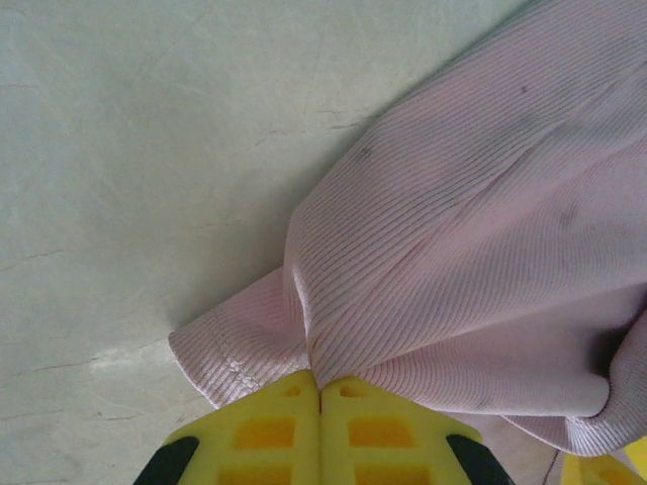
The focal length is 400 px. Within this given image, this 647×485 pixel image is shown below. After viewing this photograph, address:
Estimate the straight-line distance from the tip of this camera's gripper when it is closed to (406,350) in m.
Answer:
0.028

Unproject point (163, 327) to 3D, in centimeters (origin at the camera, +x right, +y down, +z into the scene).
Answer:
(-4.7, 2.6, 12.1)

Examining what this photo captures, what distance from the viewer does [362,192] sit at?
0.386 feet

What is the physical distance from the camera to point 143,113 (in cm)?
10.2

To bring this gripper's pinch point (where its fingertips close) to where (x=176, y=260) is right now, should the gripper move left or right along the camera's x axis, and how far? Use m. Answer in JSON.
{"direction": "left", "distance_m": 0.042}

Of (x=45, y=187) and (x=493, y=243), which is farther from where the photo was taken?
(x=493, y=243)

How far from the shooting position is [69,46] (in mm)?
93

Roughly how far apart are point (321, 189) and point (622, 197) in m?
0.131

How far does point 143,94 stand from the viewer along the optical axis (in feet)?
0.332

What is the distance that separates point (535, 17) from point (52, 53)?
143mm

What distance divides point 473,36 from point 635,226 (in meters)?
0.109

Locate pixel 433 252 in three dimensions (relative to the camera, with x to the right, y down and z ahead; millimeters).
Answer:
(34, 2, 118)

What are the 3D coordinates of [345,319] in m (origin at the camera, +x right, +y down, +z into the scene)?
(0.007, 0.020, 0.103)

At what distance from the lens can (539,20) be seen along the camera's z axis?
5.14 inches

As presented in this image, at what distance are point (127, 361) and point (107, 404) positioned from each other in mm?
16

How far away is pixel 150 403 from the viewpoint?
0.127 m

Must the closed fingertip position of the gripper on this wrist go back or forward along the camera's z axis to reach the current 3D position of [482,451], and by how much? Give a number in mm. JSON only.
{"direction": "back", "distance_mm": 34}

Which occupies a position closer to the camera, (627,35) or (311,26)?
(311,26)

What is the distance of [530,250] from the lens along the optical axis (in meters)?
0.140

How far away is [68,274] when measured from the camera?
0.354ft

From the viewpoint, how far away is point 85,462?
126mm

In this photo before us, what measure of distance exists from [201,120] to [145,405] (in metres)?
0.091

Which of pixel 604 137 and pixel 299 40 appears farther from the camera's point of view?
pixel 604 137

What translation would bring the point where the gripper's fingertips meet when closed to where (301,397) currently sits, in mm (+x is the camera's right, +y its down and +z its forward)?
(-4, -5, -16)

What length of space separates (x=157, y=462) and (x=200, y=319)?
0.065 meters
